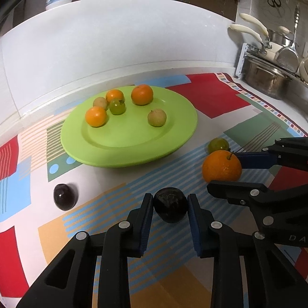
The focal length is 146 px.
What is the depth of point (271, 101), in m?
0.381
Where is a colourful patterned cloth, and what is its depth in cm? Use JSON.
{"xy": [219, 97], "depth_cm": 31.5}
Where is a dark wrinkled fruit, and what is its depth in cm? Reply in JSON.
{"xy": [170, 207], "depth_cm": 10.5}
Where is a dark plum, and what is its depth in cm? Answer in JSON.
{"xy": [65, 197], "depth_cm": 11.3}
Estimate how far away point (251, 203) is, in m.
0.087
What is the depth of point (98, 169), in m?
0.159
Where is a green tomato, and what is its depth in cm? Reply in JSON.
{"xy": [218, 144], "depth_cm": 16.9}
